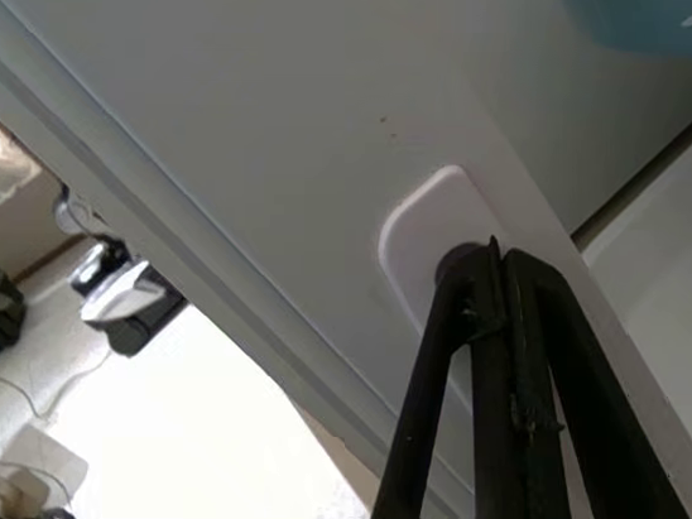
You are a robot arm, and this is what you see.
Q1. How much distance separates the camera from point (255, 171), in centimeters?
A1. approximately 14.5cm

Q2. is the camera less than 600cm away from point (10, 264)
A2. yes

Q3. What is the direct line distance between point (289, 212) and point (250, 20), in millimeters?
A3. approximately 33mm

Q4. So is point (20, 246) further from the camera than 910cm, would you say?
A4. no

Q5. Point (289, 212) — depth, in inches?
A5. approximately 5.9in

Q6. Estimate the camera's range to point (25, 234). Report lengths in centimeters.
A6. approximately 428.4cm

